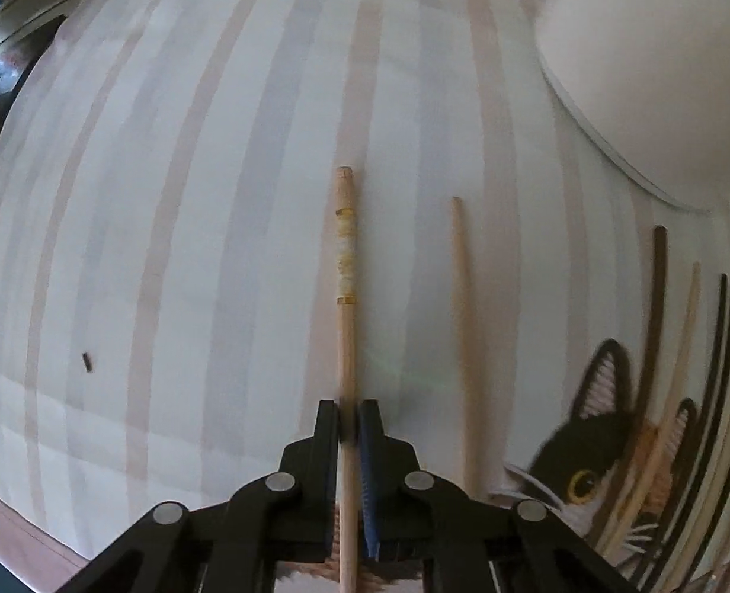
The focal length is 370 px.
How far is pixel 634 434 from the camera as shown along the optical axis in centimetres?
11.6

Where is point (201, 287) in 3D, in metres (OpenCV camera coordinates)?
(-0.060, -0.004, 0.124)

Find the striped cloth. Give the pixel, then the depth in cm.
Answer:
(163, 208), 13.0 cm

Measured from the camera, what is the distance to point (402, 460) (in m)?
0.08

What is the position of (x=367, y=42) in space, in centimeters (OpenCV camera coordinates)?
(0.3, -12.3, 14.4)

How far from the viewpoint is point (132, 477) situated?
0.361ft

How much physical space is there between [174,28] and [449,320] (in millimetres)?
224

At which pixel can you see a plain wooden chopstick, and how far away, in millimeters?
(463, 340), 122 millimeters

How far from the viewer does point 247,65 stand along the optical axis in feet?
0.47

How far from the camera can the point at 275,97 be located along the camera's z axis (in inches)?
5.43

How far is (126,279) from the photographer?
0.12 m

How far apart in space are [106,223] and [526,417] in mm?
191

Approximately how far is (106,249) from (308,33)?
0.464ft

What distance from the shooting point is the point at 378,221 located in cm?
12.8

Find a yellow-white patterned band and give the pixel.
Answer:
(345, 292)

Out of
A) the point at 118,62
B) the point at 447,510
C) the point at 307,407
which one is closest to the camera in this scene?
the point at 447,510

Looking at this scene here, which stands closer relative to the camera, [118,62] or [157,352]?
[157,352]

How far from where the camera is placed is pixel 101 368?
11.8 centimetres

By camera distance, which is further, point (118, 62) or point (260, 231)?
point (118, 62)

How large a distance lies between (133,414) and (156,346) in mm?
30
